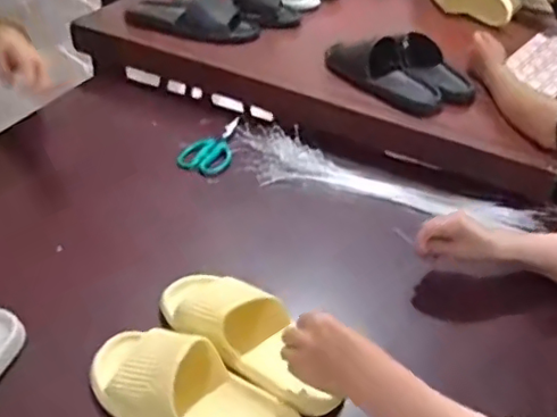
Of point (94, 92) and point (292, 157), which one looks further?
point (94, 92)

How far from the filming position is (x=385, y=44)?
1190mm

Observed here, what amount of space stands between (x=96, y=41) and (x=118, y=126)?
0.204 metres

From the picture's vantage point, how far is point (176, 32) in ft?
4.287

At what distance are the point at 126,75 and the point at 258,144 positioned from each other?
1.271 feet

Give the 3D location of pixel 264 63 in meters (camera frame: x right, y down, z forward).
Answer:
(-0.028, -0.292, 1.319)

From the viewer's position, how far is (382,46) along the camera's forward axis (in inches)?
46.86

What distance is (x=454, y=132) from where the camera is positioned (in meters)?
1.081

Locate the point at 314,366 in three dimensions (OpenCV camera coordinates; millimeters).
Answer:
(36, 159, 662)

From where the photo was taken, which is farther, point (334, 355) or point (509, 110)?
point (509, 110)

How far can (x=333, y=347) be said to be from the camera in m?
0.652

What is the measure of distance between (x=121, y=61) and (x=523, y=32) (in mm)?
863

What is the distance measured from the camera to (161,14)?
131.2cm

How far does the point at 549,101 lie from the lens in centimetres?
106.4

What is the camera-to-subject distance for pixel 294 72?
1.323m

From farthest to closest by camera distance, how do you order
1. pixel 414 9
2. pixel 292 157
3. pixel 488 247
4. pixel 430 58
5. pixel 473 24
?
pixel 414 9 → pixel 473 24 → pixel 430 58 → pixel 292 157 → pixel 488 247

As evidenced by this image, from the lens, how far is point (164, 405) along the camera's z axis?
70.0cm

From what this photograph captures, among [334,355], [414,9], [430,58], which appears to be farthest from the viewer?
[414,9]

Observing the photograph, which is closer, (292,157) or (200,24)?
(292,157)

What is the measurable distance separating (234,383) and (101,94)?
0.810m

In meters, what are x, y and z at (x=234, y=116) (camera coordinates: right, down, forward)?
(-0.080, -0.171, 1.226)

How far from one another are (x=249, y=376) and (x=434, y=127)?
0.555 meters

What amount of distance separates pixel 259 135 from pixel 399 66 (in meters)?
0.288
